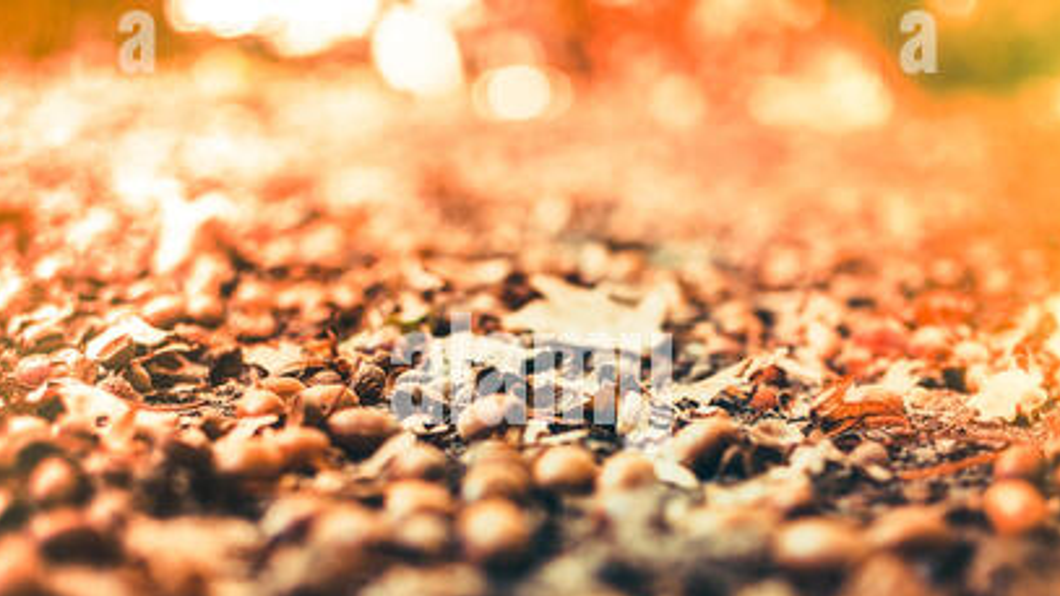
From the acorn at x=819, y=545 to the fallen acorn at x=884, y=592 it is 0.7 inches.
Tip to tip, the acorn at x=819, y=545 measures about 0.8 inches.
